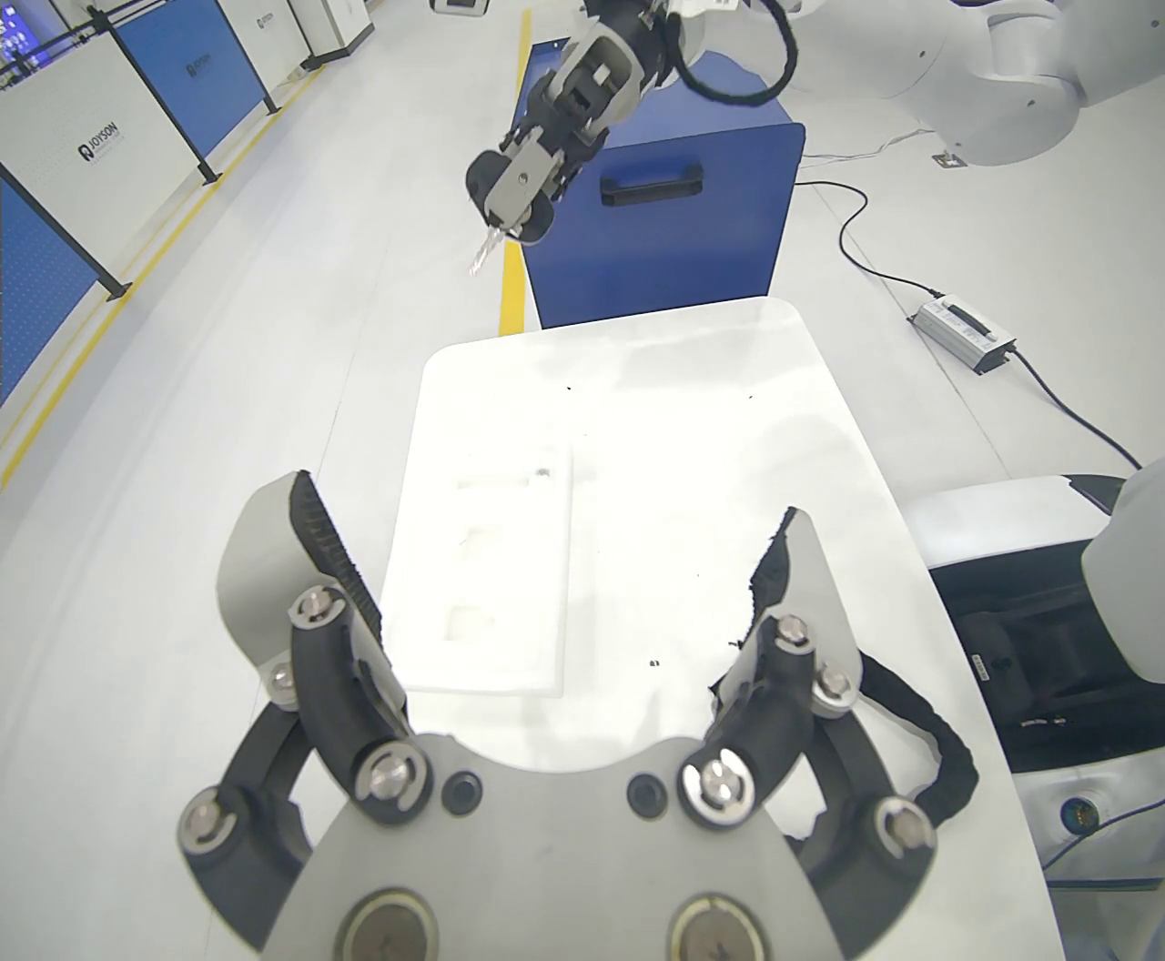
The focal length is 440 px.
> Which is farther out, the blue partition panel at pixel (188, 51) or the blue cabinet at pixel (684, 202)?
blue partition panel
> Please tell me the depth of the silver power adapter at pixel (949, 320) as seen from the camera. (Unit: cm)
126.2
